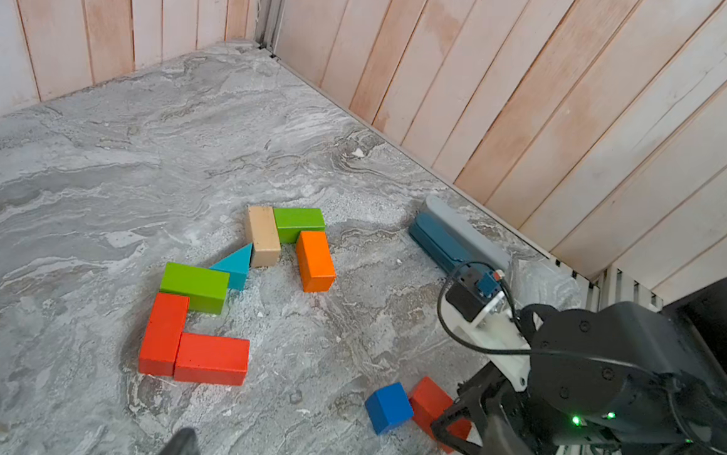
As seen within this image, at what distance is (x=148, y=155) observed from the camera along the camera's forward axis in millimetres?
500

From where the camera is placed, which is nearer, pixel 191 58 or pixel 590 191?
pixel 191 58

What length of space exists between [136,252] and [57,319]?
0.089 meters

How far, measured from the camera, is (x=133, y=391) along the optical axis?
35.4 cm

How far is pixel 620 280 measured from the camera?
707 millimetres

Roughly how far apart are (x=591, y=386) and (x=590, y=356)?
15 millimetres

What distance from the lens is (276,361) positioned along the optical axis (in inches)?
16.37

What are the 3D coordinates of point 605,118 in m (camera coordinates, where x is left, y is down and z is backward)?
(-0.350, -0.149, -0.624)

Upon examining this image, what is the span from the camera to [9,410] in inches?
12.34

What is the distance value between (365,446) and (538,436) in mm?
151

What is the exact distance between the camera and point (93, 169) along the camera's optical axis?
1.511 feet

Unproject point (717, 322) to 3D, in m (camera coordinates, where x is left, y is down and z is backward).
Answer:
(-0.225, 0.055, -0.285)

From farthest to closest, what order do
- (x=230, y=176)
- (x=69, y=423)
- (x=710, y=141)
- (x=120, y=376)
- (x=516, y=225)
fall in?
1. (x=516, y=225)
2. (x=710, y=141)
3. (x=230, y=176)
4. (x=120, y=376)
5. (x=69, y=423)

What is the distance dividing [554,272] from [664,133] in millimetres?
234

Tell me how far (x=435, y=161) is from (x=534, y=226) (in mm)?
203

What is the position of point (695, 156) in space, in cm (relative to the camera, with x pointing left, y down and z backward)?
(-45.5, -9.3, -60.0)

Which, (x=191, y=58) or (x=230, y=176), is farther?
(x=191, y=58)

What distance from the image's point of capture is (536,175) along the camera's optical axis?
713mm

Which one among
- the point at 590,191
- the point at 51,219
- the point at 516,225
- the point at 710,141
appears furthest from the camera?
the point at 516,225

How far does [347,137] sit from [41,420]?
0.499 metres

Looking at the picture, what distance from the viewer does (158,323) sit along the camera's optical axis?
1.196 feet

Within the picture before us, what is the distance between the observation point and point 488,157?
733mm

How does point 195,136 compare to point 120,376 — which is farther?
point 195,136
